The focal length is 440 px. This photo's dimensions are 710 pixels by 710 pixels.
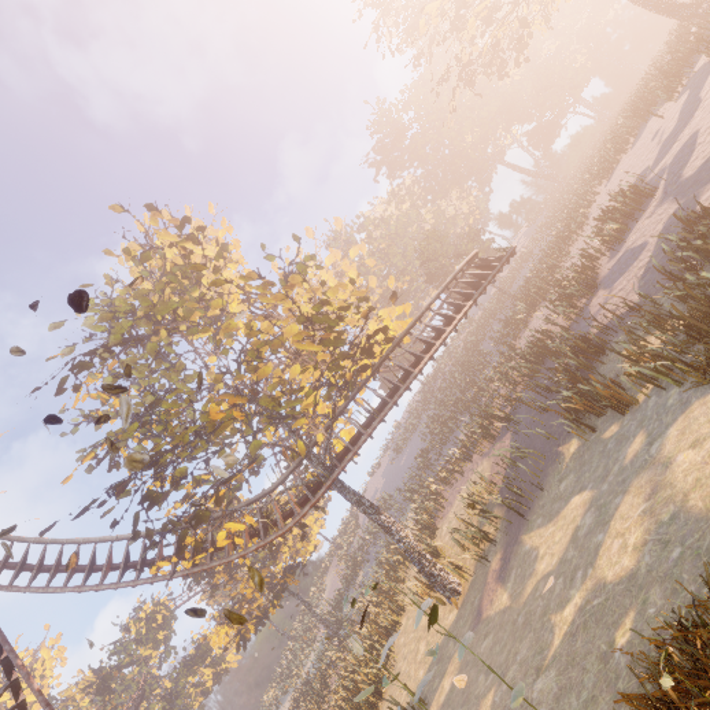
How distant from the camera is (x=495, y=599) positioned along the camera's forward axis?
13.6m

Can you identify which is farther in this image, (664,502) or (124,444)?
(124,444)

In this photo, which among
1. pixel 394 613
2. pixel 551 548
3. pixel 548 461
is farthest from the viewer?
pixel 394 613

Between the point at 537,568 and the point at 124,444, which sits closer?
the point at 537,568

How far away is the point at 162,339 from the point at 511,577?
16.5m

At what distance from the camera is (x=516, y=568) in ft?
44.4

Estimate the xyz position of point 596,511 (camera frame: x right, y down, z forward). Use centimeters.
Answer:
(532, 345, 1019)

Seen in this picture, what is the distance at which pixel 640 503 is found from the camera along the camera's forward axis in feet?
27.3

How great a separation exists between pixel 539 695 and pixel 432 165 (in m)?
69.3

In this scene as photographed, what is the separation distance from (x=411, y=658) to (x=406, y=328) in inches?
557

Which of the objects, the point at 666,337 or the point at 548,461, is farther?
the point at 548,461

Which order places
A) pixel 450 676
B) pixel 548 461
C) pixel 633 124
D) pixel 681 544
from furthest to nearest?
pixel 633 124, pixel 548 461, pixel 450 676, pixel 681 544

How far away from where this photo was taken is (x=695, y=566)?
5.76 m

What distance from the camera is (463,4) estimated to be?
26310mm

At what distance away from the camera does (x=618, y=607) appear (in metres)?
6.87

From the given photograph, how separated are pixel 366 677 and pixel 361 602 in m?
14.9

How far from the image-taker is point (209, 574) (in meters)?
35.3

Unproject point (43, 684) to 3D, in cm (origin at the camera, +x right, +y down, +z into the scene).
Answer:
(-3825, 4012, 5332)

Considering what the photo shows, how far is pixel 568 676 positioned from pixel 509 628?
171 inches

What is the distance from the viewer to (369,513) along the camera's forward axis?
1870 centimetres

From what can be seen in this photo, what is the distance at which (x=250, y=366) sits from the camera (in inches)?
619

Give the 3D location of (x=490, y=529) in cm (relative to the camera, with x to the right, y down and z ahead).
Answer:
(515, 671, 1757)

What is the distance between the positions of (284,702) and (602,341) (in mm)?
52251
